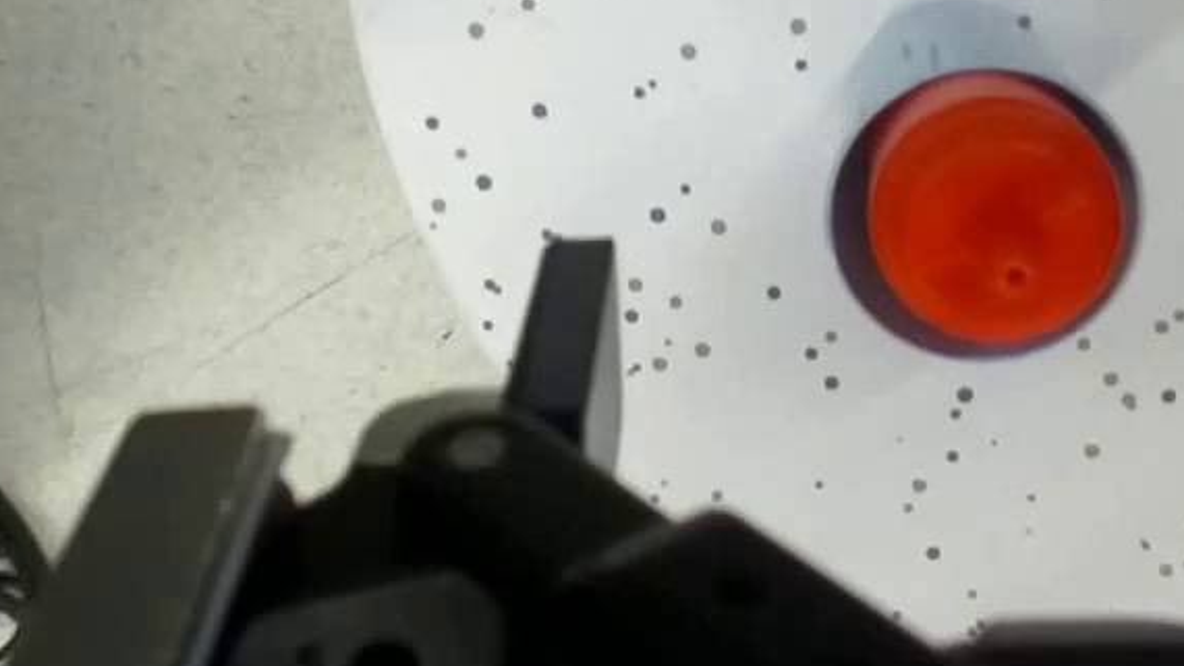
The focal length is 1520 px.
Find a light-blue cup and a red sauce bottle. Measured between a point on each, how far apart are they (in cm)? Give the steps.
Light-blue cup: pixel (948, 36), depth: about 28.1 cm
Red sauce bottle: pixel (998, 208), depth: about 20.2 cm
Difference across the image: about 2.7 cm
Depth difference = 28.1 - 20.2 = 7.9 cm
Straight-line distance = sqrt(difference across the image^2 + depth difference^2) = sqrt(2.7^2 + 7.9^2) = 8.3 cm
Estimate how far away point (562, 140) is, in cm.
29.5
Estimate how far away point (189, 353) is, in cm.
92.5
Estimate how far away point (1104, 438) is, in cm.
30.1
